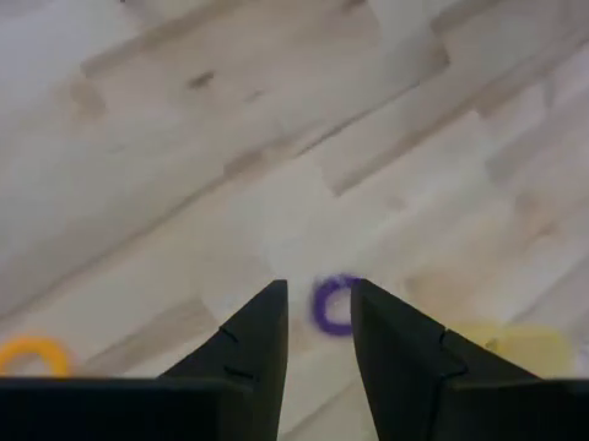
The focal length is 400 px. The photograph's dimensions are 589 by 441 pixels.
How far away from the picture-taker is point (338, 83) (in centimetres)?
31.8

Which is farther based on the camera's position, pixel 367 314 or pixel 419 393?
pixel 367 314

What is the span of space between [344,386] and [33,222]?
257mm

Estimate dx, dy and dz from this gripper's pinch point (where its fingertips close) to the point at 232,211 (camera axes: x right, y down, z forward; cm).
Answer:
(-5.4, -2.7, 18.5)

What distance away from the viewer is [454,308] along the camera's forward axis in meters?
0.342

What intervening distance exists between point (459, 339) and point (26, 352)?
0.284 m

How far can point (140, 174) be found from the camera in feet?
0.911

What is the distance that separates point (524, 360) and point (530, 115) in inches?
8.52

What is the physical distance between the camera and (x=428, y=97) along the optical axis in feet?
1.113

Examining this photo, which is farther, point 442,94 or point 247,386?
point 442,94

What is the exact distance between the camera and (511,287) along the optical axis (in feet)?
1.172

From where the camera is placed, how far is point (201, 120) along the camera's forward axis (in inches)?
11.39

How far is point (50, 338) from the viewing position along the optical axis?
26.0 centimetres

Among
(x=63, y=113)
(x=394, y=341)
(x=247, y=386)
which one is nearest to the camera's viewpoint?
(x=247, y=386)

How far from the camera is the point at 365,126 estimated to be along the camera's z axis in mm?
323

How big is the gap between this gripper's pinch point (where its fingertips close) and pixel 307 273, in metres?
0.200

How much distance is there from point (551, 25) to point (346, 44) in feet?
0.689

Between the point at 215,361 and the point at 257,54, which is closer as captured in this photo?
the point at 215,361

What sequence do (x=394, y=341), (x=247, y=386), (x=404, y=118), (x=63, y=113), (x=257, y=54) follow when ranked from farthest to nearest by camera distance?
(x=404, y=118) > (x=257, y=54) > (x=63, y=113) > (x=394, y=341) > (x=247, y=386)

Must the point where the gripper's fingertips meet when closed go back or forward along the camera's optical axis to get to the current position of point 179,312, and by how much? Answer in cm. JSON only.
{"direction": "forward", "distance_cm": 17.3}

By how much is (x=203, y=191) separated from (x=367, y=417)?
22.2 centimetres

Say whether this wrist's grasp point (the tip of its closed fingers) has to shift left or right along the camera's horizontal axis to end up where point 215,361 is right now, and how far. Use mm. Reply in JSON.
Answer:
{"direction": "left", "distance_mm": 20}

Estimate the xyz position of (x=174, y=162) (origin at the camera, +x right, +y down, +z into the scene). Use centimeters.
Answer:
(-8.6, -4.2, 28.4)

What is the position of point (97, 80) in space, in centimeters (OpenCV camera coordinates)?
(-13.7, -9.7, 27.1)

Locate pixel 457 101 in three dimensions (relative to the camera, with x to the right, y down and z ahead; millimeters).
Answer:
(140, -103, 346)

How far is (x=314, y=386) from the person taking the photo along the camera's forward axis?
30.8cm

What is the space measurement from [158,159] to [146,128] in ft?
0.078
